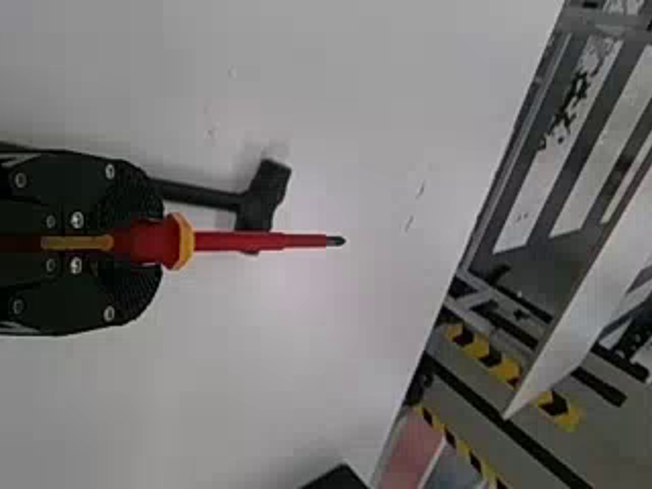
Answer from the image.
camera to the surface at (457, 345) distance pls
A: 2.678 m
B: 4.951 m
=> A: 2.678 m
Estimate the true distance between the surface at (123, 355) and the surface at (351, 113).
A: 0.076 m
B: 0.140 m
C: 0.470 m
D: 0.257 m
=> D: 0.257 m
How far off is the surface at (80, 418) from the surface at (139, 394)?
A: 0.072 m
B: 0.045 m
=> B: 0.045 m
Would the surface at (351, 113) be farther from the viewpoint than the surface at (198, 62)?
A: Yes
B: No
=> A: Yes
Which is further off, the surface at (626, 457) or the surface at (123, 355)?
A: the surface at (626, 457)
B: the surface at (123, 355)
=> A: the surface at (626, 457)
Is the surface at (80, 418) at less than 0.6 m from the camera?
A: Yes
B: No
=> A: Yes
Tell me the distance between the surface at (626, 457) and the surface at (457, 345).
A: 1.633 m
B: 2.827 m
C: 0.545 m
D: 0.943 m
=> D: 0.943 m
